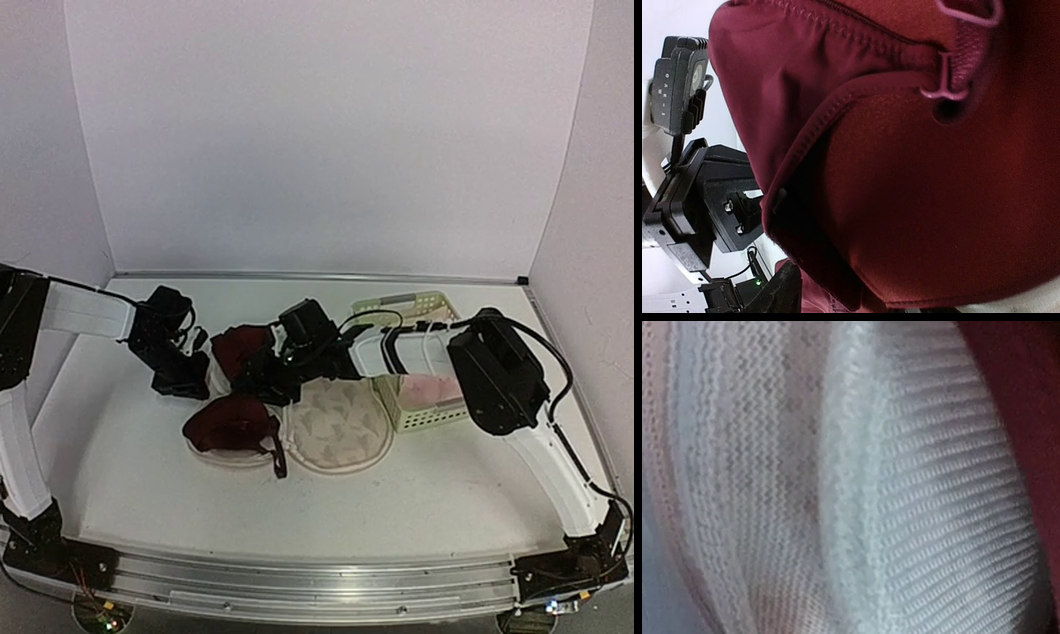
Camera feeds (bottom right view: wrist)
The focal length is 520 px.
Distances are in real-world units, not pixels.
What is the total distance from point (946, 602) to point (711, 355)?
0.200ft

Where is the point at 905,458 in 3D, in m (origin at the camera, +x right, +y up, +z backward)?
(0.009, 0.003, -0.087)

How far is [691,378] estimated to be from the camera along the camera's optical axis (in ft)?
0.235

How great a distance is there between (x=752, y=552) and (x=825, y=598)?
0.014 m

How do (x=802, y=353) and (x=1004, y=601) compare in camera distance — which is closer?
(x=802, y=353)

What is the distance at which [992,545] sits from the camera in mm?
100

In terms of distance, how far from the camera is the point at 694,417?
73mm

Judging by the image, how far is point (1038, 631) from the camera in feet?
0.368

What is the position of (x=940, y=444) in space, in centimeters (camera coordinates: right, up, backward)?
(1.6, 0.6, -9.0)

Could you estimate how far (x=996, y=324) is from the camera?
0.287ft

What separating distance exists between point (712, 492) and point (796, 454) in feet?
0.045

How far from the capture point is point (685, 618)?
0.081 meters

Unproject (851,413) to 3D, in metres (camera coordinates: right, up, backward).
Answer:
(0.000, 0.010, -0.080)

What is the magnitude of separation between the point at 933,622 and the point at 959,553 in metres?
0.014

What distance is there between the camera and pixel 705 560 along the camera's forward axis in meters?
0.078

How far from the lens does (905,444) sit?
0.086 metres

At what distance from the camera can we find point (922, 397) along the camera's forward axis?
0.086 meters

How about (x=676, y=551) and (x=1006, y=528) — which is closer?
(x=676, y=551)

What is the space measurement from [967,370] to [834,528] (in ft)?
0.121

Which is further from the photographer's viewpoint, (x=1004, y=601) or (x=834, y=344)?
(x=1004, y=601)
